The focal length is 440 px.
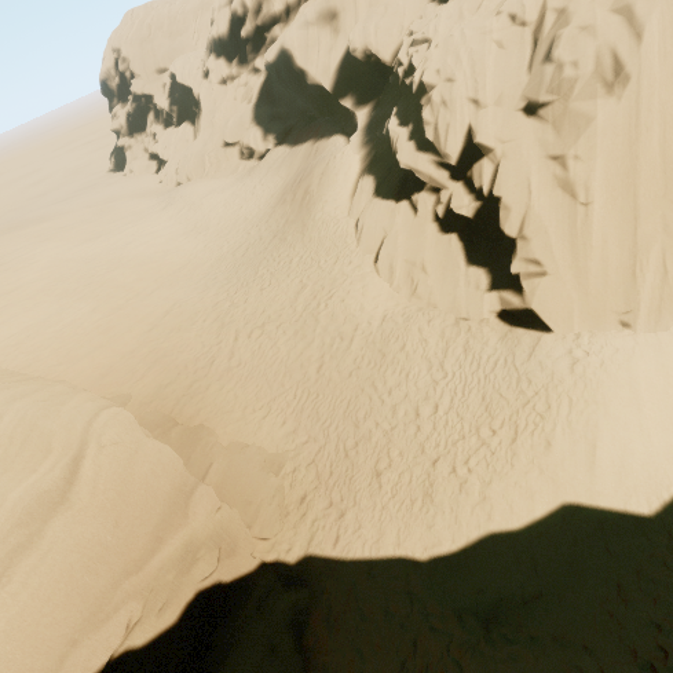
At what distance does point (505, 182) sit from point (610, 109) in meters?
3.11

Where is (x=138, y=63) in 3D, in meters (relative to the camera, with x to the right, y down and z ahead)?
(-22.82, -31.42, 50.30)

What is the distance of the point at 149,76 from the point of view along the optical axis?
5042cm

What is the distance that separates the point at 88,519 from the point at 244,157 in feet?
114

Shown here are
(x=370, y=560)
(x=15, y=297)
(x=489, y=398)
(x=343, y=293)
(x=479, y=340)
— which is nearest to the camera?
(x=370, y=560)

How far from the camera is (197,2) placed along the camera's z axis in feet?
162

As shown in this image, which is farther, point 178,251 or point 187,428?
point 178,251

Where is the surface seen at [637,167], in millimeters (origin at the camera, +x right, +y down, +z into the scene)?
(8308, -4676, 12207)

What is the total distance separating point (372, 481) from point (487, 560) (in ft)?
10.5

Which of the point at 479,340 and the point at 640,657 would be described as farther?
the point at 479,340

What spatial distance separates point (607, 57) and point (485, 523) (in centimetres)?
1293

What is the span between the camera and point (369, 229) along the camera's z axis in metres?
18.7

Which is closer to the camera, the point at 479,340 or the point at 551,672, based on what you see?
the point at 551,672

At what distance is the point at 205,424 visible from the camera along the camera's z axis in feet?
46.6

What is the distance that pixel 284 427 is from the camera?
543 inches

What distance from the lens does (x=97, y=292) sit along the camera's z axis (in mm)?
21315

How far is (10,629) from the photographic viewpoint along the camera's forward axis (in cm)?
717

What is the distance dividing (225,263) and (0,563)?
56.7 feet

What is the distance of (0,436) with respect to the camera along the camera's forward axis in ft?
29.7

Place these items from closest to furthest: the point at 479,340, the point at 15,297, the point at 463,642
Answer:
the point at 463,642
the point at 479,340
the point at 15,297

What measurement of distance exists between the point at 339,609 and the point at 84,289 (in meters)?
19.2

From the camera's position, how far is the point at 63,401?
986 centimetres

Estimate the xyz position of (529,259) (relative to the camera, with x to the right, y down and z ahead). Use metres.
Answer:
(5.44, -2.19, 12.49)
